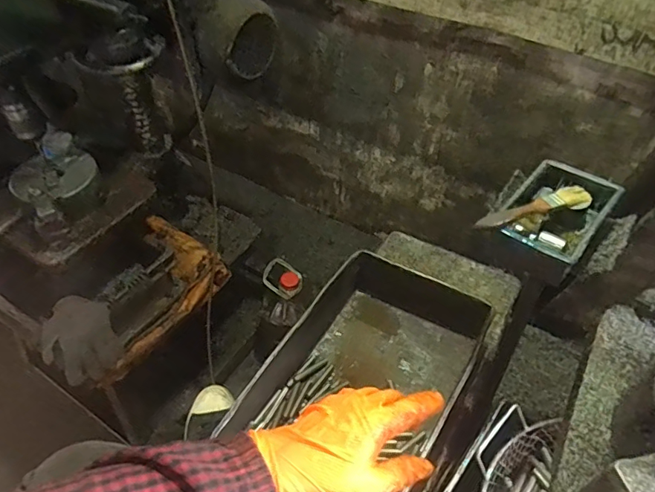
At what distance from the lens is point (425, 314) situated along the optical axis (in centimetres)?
112.2

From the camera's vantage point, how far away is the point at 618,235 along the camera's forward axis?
23.00 inches

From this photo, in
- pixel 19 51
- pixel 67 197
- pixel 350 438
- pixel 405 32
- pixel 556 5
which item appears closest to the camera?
pixel 350 438

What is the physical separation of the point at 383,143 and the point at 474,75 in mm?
409

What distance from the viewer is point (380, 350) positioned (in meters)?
0.933

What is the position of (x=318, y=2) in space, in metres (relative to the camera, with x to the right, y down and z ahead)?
(-0.025, -0.693, 1.411)

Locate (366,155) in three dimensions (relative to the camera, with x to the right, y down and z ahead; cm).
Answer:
(13.7, -31.3, 171.1)

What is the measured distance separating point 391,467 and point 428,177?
1.279 metres

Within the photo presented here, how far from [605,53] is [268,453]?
1.086 metres

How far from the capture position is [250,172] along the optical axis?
2056 millimetres

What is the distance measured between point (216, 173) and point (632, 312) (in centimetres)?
179.7

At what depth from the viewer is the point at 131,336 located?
1068mm

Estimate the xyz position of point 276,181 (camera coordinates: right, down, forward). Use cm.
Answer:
(-21.1, -26.7, 205.0)

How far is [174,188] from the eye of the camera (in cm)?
132.1

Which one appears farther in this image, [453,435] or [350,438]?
[453,435]

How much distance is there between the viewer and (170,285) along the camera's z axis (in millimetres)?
1109

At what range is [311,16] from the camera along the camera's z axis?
145.7 centimetres

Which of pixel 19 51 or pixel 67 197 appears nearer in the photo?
pixel 19 51

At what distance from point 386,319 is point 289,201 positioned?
1.171m

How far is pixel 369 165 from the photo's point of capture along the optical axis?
1.739 meters

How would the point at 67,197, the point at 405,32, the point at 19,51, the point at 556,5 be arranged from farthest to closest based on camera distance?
the point at 405,32, the point at 556,5, the point at 67,197, the point at 19,51

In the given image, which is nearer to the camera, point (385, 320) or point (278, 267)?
point (385, 320)

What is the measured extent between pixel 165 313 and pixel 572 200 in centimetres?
89.5
